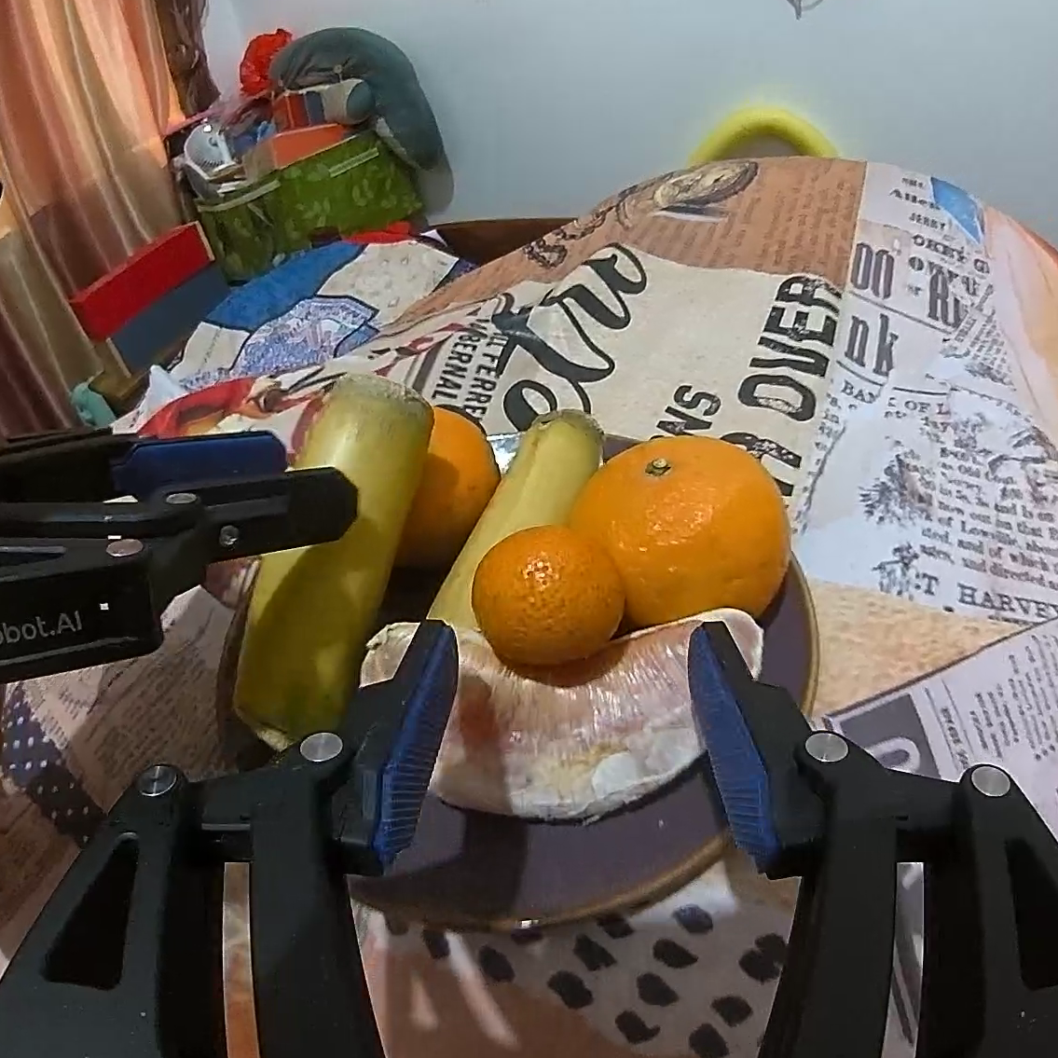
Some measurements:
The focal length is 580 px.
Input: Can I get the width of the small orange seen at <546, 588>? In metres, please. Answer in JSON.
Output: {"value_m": 0.036}
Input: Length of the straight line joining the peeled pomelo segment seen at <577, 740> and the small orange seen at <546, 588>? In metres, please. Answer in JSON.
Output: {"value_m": 0.038}
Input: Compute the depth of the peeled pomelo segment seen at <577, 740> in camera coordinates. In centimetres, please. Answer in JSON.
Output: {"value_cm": 13.0}
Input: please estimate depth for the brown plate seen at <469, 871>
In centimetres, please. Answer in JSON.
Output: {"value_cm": 11.9}
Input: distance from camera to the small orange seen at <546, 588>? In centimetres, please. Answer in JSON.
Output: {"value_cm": 13.0}
